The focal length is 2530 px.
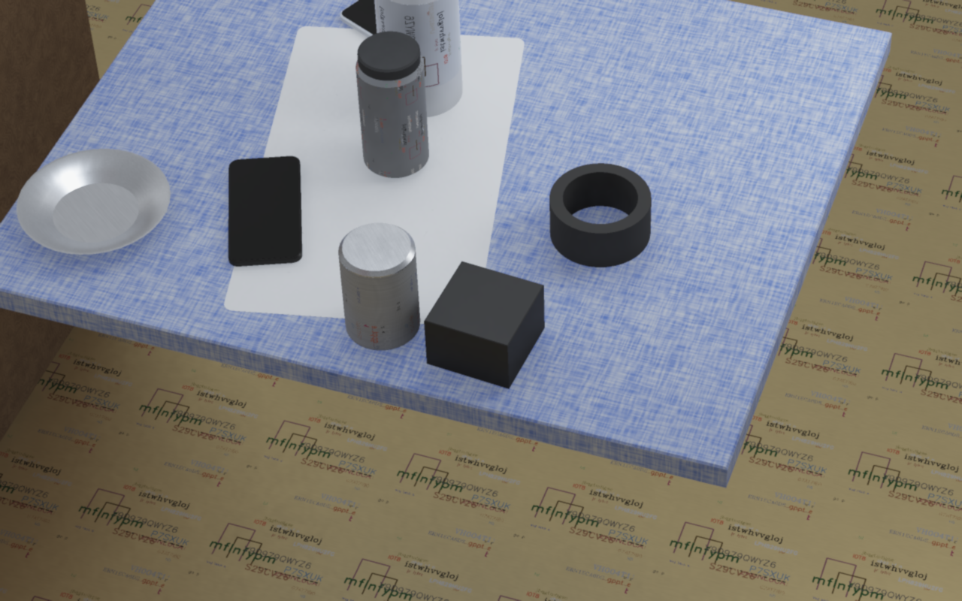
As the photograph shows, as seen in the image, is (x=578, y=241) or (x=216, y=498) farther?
(x=216, y=498)

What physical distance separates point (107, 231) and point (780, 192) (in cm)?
69.5

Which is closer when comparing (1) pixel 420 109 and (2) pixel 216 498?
(1) pixel 420 109

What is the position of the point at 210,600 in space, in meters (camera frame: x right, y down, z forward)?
(-0.328, 0.365, 3.076)

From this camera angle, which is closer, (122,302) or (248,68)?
(122,302)

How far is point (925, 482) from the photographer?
3.172m

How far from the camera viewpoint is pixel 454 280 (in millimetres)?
2456

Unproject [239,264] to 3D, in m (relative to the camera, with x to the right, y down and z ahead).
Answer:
(-0.244, -0.036, 2.562)

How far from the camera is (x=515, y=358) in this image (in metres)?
2.430

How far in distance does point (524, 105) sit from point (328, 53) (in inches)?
9.24

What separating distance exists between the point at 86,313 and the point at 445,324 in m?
0.379

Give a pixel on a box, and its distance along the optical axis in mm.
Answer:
(485, 324), 2413 mm

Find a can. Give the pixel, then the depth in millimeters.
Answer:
[379,286], 2409 millimeters

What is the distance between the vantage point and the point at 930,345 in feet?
10.940

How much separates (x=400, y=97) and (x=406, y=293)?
0.785 feet

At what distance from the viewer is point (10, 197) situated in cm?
313.5

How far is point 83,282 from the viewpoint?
2.557 m

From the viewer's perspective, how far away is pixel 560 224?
2.536 metres

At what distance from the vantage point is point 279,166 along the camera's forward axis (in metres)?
2.656
